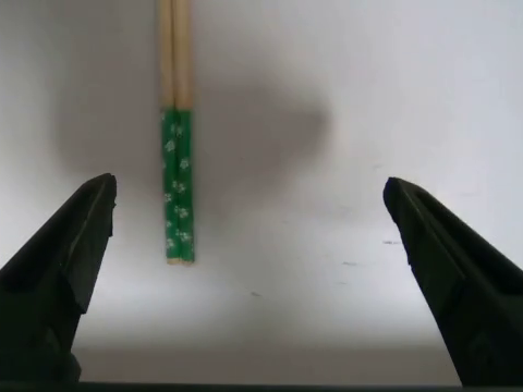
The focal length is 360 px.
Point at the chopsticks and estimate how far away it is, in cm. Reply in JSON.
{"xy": [175, 163], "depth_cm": 17.4}
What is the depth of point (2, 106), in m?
0.162
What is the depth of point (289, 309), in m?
0.193
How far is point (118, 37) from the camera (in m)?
0.163
